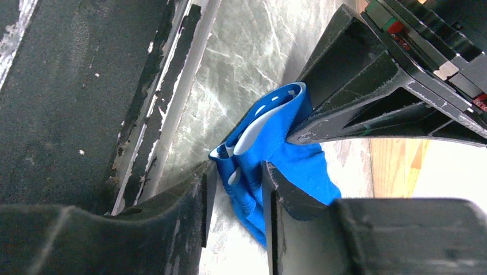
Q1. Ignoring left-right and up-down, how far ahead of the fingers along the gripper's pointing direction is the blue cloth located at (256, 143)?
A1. 10mm

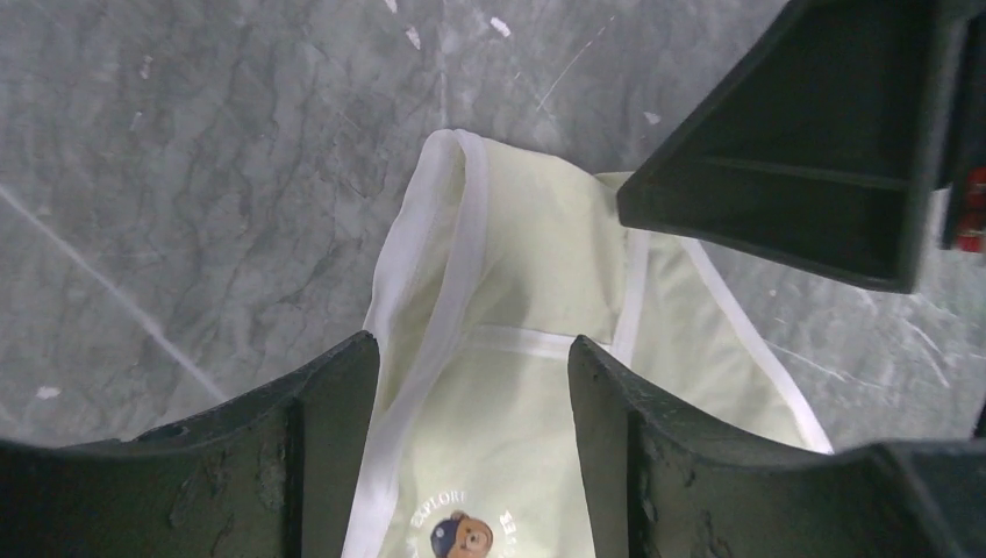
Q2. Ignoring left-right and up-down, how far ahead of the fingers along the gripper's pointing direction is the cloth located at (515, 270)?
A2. 36mm

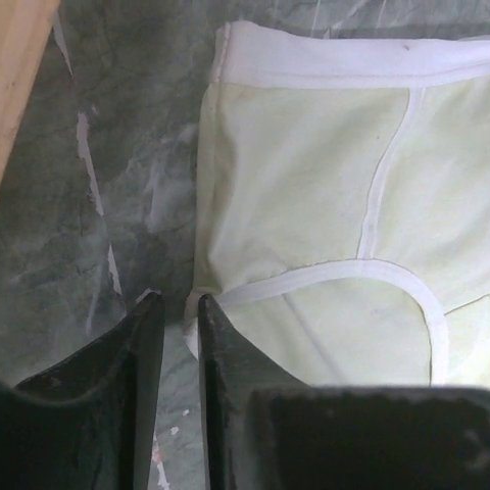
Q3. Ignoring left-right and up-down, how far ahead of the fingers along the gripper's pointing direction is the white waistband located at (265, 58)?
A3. 51mm

